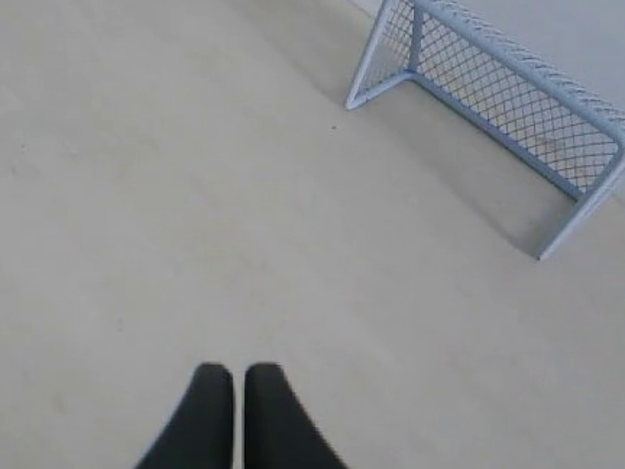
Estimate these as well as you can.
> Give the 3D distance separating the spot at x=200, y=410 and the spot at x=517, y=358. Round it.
45 cm
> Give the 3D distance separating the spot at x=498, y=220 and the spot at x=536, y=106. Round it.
11 cm
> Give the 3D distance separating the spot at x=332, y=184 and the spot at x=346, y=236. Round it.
5 cm
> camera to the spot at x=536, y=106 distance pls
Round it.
62 cm
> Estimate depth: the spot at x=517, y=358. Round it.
51 cm
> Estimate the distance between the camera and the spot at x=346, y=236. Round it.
54 cm
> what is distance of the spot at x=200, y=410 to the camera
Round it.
10 cm
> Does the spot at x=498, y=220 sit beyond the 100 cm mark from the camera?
no
